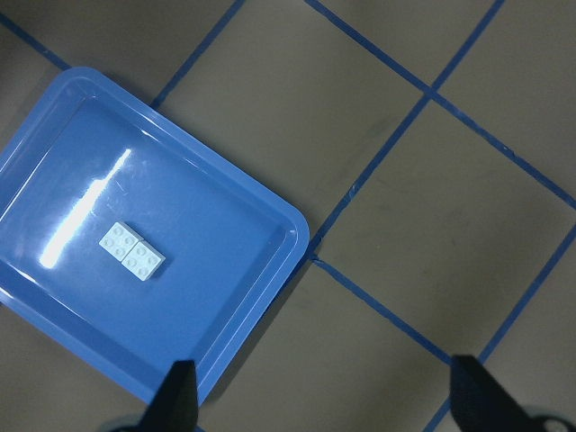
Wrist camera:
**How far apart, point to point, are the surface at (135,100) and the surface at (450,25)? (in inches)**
14.7 inches

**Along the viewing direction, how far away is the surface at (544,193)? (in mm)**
491 millimeters

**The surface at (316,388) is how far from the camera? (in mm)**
482 millimeters

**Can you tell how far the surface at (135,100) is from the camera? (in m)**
0.455 meters

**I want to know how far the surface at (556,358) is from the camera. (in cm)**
48.7 centimeters

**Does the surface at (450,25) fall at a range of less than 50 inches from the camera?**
Yes

